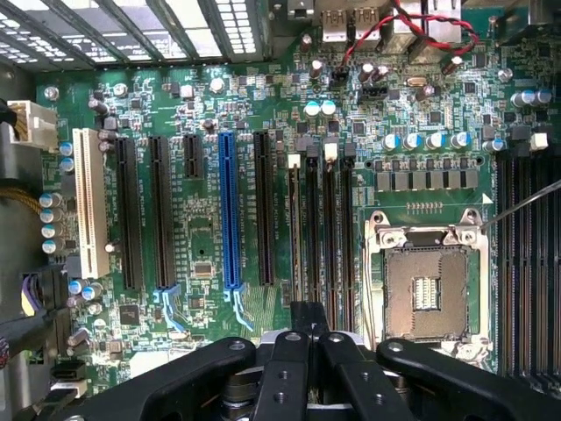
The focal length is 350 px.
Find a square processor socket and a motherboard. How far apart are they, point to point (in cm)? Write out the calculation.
Square processor socket: pixel (425, 278), depth ~ 20.9 cm
Motherboard: pixel (216, 195), depth ~ 21.0 cm
Difference across the image ~ 13.7 cm
Depth difference = 21.0 - 20.9 = 0.1 cm
Total distance = sqrt(difference across the image**2 + depth difference**2) = sqrt(13.7**2 + 0.1**2) = 13.7 cm
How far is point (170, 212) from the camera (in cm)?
20.9
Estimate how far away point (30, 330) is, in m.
0.153
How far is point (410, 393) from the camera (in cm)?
9.9
